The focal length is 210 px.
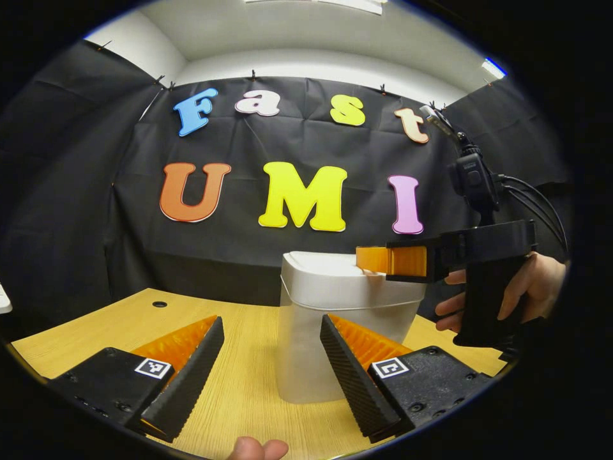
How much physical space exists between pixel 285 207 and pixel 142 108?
3.177ft

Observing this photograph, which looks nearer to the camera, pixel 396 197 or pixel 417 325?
pixel 417 325

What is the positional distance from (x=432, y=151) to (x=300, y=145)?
0.71 meters

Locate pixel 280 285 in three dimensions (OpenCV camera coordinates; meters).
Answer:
(-0.089, 0.222, 0.684)

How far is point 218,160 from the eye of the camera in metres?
0.72

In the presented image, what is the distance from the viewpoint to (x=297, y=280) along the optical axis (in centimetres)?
19.6

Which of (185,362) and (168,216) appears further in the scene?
(168,216)

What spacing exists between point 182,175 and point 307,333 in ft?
2.54

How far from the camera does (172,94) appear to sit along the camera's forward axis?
26.65 inches

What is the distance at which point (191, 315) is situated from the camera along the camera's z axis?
463 millimetres

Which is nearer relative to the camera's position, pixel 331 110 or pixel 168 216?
pixel 168 216

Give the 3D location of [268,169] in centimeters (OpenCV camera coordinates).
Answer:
(-14.0, -26.4, 74.0)

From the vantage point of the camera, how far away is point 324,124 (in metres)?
0.81

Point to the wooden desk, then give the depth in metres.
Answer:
(246, 377), 0.266 metres

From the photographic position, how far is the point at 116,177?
54.3cm

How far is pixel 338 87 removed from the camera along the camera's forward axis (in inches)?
33.65

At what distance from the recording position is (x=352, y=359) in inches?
3.29

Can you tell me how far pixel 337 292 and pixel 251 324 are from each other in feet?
1.39
